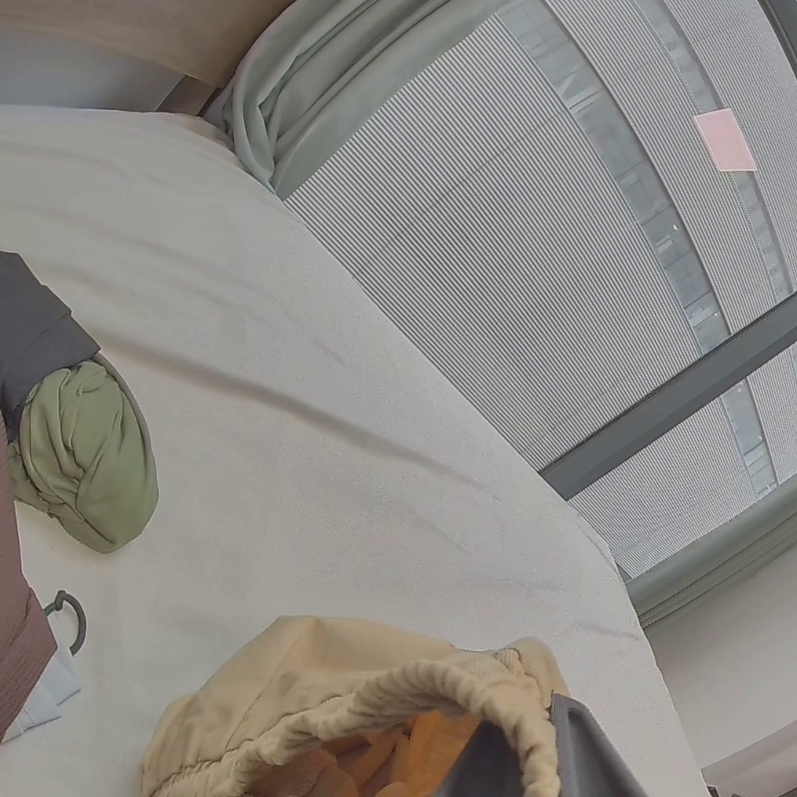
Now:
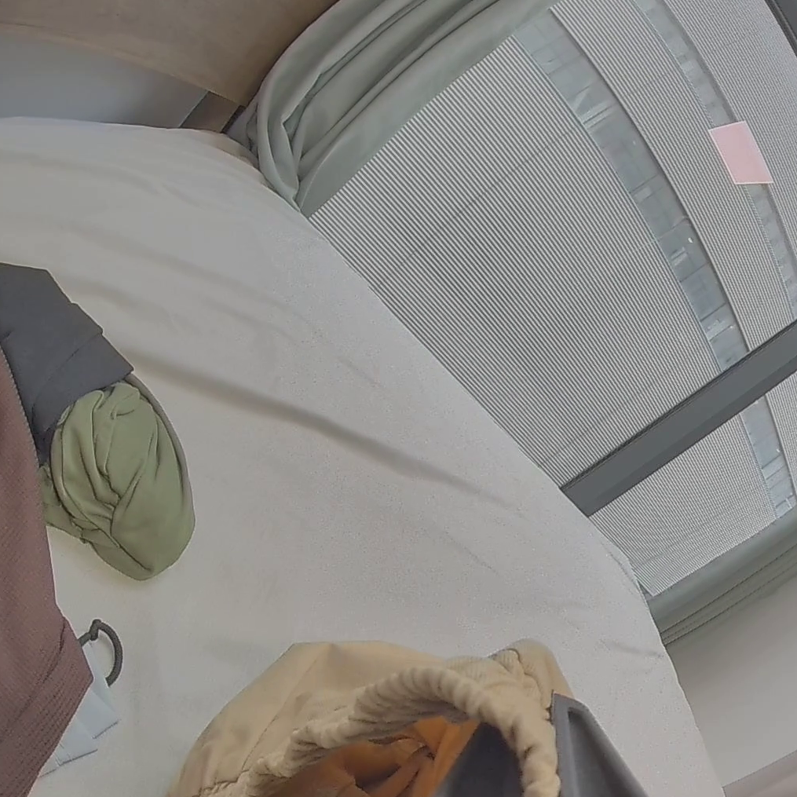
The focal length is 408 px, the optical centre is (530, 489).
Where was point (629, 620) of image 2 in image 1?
[606, 603]
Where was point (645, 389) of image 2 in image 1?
[623, 373]
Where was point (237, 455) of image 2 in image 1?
[203, 433]
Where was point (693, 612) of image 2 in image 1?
[671, 594]
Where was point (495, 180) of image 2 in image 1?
[473, 162]
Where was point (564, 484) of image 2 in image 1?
[542, 468]
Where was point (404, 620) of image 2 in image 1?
[370, 597]
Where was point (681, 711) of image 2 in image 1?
[658, 692]
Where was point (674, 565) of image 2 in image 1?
[653, 549]
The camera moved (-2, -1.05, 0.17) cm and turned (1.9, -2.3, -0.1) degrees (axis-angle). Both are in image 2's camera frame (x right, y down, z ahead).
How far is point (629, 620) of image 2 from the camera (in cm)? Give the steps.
In image 1: (606, 603)
Lens distortion: small
Corrected for the turn = (606, 603) rotated by (-1.9, 2.3, 0.1) degrees = (624, 619)
Shift in x = 624 - 629 = -5 px, too small to triangulate
Estimated depth ≈ 114.7 cm
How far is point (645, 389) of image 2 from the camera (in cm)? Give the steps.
In image 1: (623, 373)
Lens distortion: small
Corrected for the turn = (623, 373) rotated by (-1.9, 2.3, 0.1) degrees = (640, 387)
Shift in x = 640 - 645 = -5 px, too small to triangulate
Estimated depth ≈ 144.2 cm
